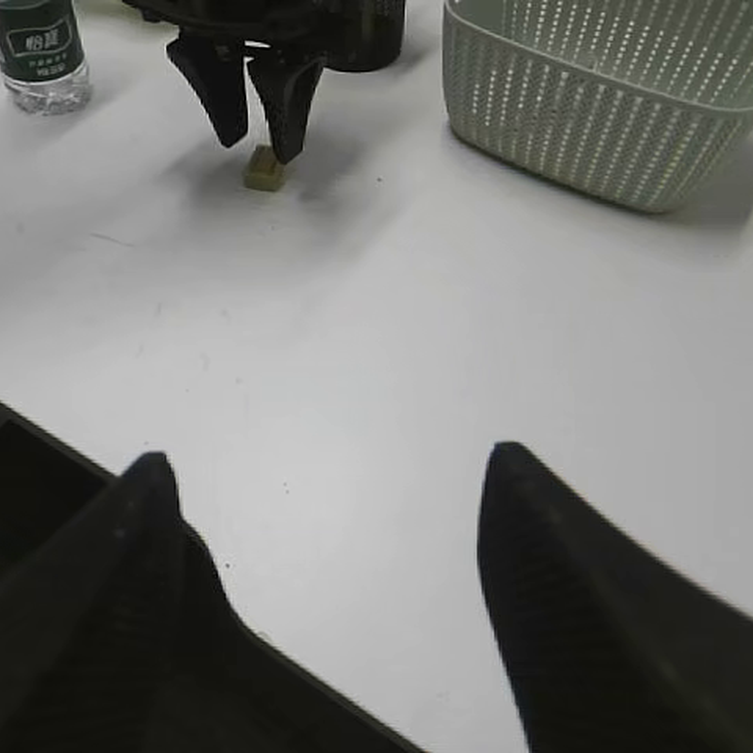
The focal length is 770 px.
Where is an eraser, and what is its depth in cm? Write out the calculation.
Location: (265, 168)
Endpoints: (246, 163), (286, 176)
Apparent size = √((286 − 246)² + (176 − 163)²) = 42 px
Physical size ≈ 2.8 cm
Distance from the camera = focal length × physical size ÷ apparent size = 770 × 2.8 ÷ 42 = 51.3 cm
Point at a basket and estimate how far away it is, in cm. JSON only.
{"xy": [620, 98], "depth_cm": 44.2}
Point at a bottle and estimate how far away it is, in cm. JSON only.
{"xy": [33, 52], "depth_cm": 51.6}
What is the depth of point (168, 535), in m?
0.11
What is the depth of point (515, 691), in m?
0.11
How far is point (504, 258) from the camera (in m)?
0.47
